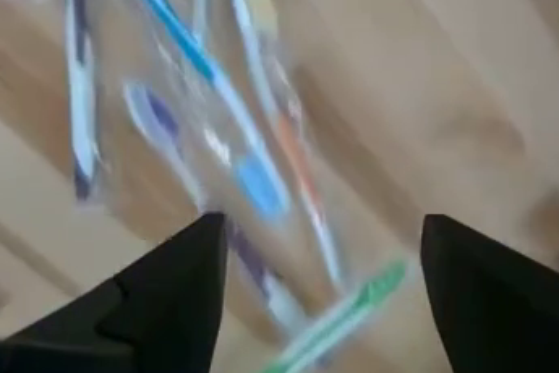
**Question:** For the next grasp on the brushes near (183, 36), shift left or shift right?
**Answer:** left

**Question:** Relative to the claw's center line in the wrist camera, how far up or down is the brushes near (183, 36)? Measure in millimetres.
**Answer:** 20 millimetres up

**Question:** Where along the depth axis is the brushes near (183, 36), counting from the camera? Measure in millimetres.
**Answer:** 228 millimetres

